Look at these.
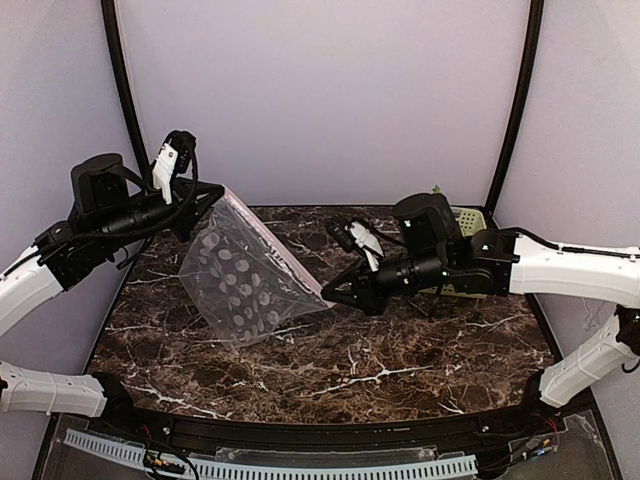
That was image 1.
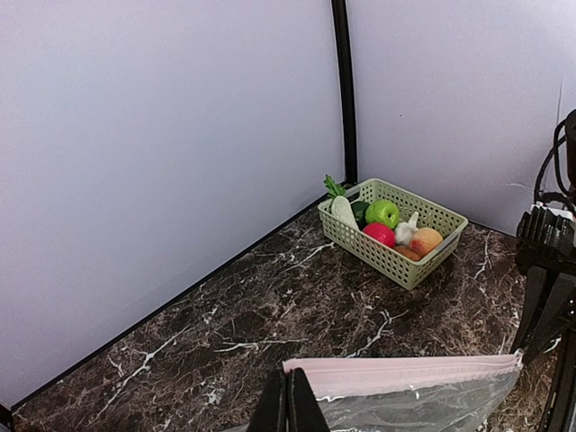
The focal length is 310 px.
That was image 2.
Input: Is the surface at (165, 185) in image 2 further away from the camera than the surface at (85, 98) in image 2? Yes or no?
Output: Yes
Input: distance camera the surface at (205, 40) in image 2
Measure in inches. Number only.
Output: 21.0
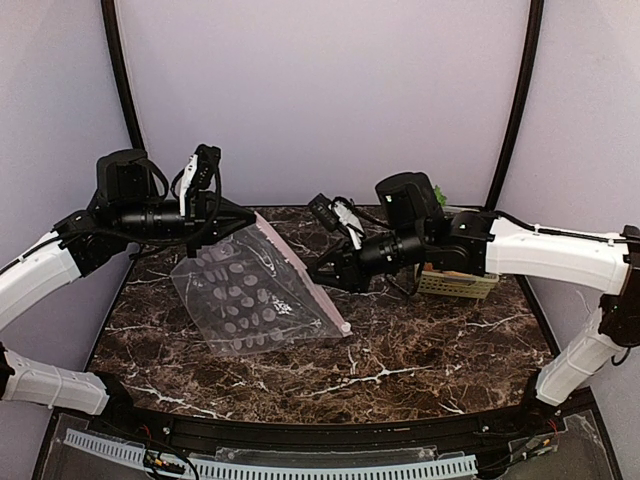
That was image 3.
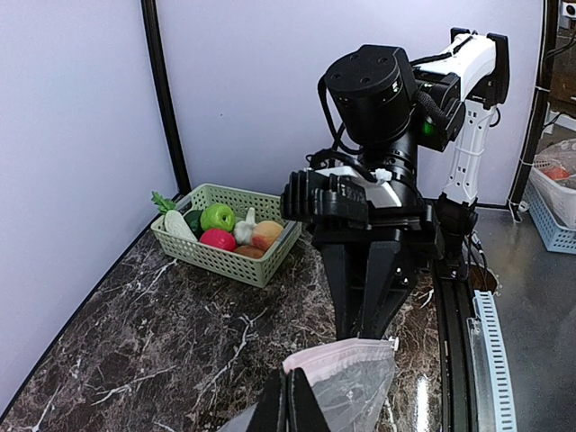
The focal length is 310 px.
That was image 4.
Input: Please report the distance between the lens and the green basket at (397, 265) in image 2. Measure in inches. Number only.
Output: 22.0
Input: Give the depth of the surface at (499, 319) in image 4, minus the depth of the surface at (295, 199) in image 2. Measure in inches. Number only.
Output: -16.4
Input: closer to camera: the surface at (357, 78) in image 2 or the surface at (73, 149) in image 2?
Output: surface at (73, 149) in image 2
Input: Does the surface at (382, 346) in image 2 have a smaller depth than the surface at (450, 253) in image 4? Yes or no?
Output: Yes
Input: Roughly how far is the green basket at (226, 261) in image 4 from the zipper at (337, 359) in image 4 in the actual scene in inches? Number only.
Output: 19.3
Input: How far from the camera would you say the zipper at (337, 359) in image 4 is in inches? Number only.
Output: 4.2
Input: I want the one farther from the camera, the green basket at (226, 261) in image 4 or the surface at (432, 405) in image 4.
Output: green basket at (226, 261) in image 4
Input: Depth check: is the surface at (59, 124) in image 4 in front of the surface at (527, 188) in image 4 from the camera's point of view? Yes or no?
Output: Yes
